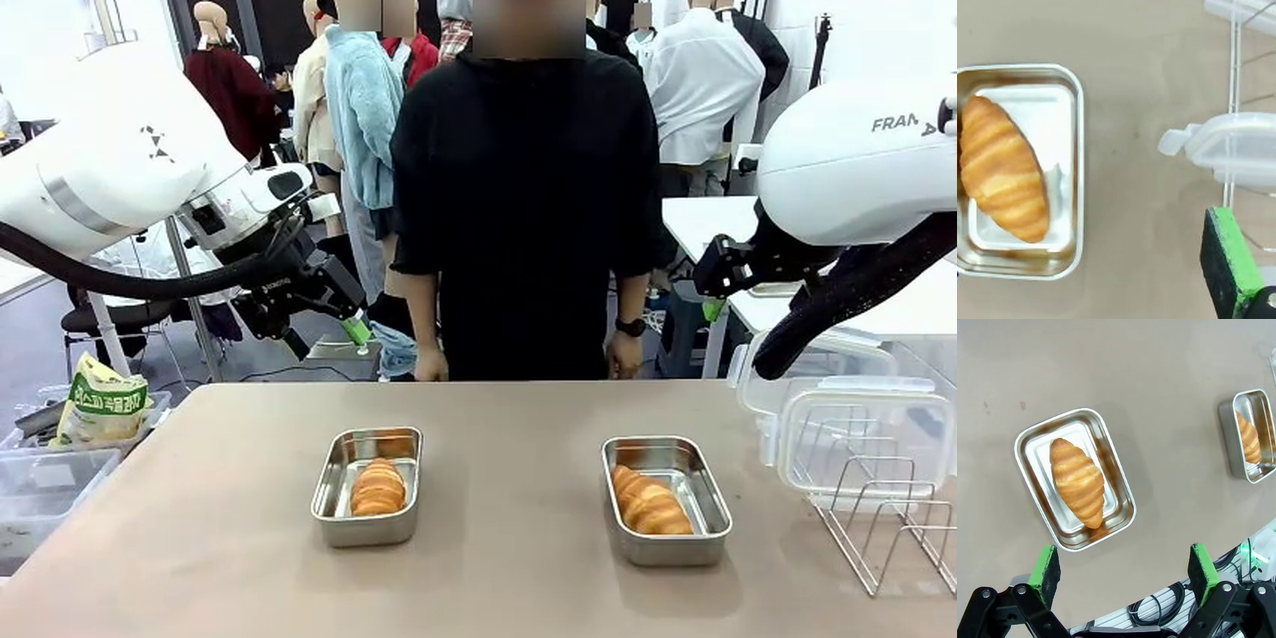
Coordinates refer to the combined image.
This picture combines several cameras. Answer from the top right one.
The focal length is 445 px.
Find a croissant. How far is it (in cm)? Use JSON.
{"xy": [1005, 168], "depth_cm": 38.2}
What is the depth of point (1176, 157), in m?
0.41
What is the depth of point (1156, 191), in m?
0.41
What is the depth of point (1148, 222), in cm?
41.4
